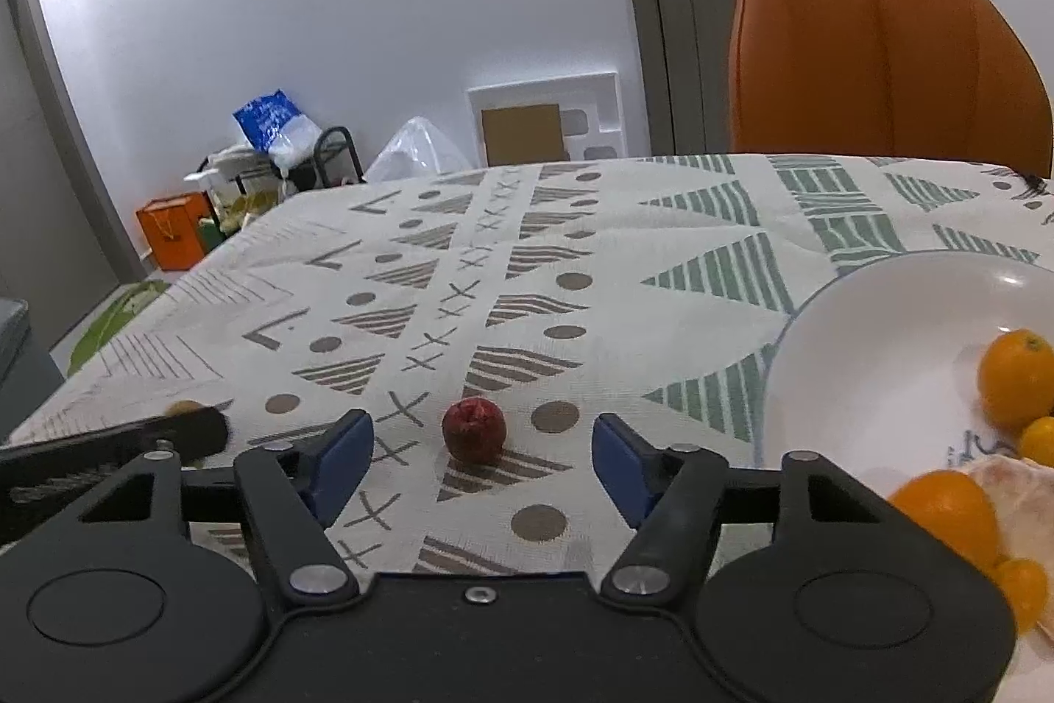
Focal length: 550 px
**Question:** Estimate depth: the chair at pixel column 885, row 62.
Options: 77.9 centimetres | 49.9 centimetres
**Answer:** 49.9 centimetres

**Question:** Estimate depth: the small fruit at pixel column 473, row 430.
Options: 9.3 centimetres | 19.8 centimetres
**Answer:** 19.8 centimetres

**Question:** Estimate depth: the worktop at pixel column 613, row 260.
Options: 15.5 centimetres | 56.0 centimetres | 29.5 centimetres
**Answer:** 29.5 centimetres

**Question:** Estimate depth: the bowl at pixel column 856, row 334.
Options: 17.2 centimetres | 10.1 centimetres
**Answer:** 17.2 centimetres

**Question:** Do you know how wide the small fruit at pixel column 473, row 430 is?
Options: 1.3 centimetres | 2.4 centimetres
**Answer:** 2.4 centimetres

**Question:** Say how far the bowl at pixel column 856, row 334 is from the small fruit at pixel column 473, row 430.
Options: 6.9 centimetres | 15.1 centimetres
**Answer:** 15.1 centimetres

